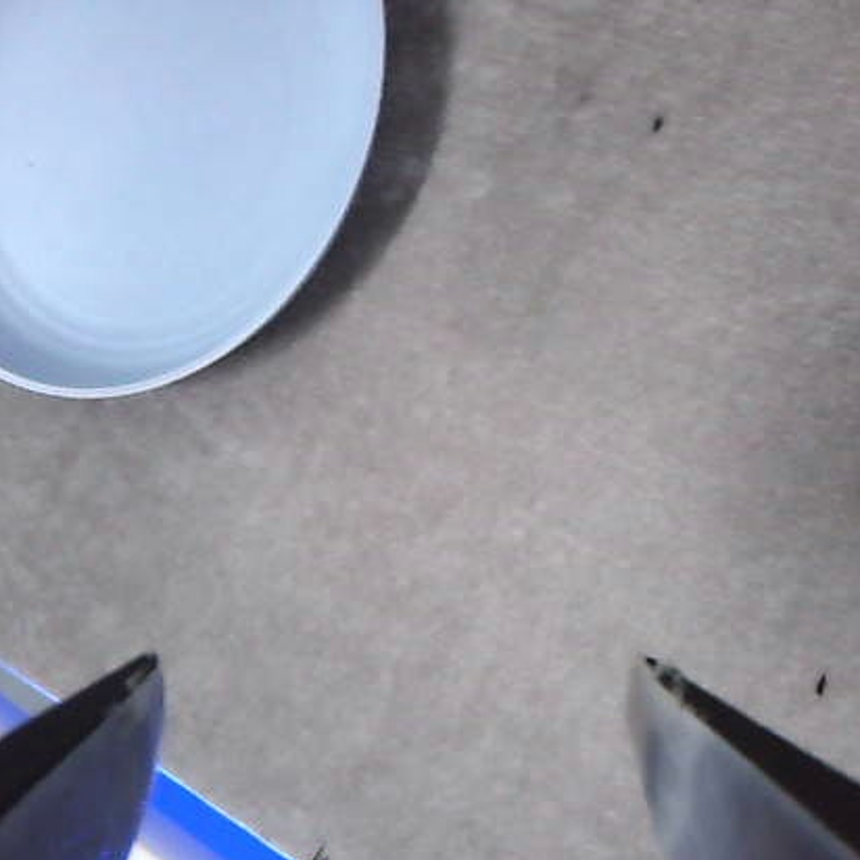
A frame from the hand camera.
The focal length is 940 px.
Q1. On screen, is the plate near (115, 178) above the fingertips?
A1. yes

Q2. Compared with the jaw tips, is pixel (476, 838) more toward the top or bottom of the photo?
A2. bottom

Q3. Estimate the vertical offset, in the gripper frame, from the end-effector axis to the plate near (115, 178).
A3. 57 millimetres up

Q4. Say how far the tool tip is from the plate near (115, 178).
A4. approximately 278 millimetres

